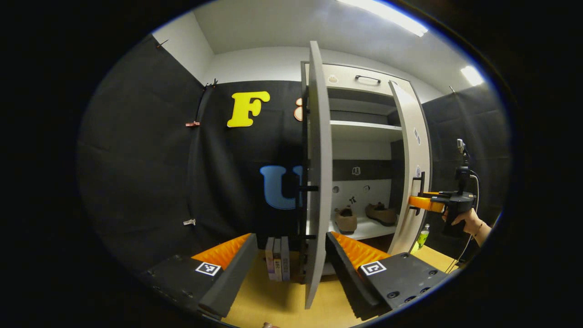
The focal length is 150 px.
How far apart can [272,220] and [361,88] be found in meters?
0.908

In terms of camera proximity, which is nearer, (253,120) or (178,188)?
(178,188)

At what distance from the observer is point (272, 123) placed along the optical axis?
2.899ft

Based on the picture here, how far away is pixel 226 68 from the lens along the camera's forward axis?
92.1 cm

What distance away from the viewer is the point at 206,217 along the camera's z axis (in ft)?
2.565

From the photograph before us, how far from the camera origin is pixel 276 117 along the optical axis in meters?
0.890

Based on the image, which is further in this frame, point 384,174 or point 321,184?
point 384,174

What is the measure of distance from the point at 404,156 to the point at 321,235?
648mm

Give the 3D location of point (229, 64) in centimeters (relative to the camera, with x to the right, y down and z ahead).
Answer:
(-56.1, -107.7, 93.3)

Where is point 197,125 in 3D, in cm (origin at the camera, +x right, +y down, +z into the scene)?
(-61.1, -30.8, 78.0)

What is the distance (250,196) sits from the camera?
2.761ft

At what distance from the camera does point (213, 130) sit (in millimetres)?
831

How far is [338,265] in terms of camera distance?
8.6cm

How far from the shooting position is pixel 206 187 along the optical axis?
2.627ft

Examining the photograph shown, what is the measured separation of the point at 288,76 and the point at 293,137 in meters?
0.604

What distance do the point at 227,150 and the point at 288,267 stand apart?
2.625 ft

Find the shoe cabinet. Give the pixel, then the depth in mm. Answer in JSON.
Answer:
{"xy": [364, 132], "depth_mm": 525}
